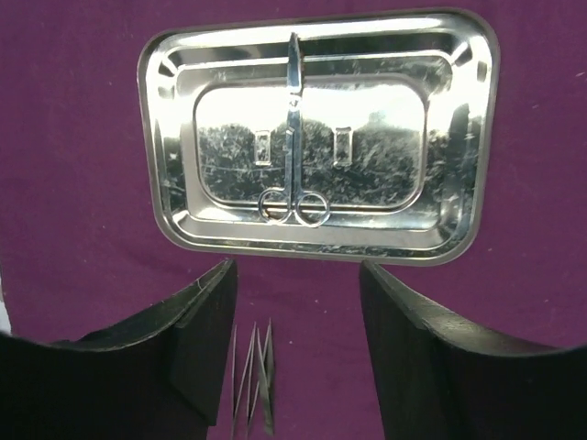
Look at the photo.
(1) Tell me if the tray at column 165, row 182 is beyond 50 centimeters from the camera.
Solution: Nope.
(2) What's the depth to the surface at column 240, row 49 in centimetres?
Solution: 25.6 centimeters.
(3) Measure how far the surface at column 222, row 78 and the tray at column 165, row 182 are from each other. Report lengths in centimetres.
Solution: 9.8 centimeters.
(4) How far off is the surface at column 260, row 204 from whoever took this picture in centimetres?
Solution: 28.5 centimeters.
